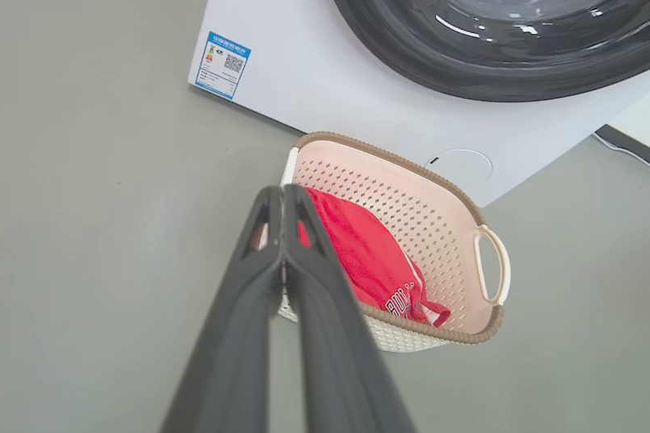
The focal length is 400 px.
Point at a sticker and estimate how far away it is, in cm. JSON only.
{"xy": [223, 61], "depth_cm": 65.4}
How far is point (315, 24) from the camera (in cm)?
57.1
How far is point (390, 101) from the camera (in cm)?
64.3
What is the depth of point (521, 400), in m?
0.588
